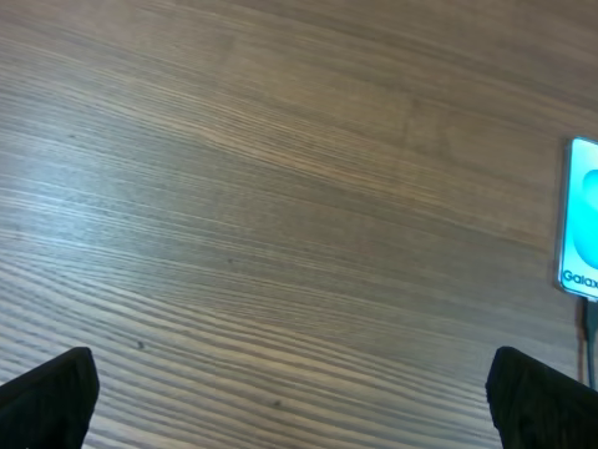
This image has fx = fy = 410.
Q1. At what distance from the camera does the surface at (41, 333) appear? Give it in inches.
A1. 10.5 inches

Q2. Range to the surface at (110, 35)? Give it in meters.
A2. 0.323 meters

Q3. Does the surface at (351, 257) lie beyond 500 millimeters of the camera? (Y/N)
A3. N

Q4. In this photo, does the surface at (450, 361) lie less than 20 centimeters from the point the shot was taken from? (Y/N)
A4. N

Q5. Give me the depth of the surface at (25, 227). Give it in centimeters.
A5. 27.9 centimeters

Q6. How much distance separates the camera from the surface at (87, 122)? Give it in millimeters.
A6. 303 millimeters

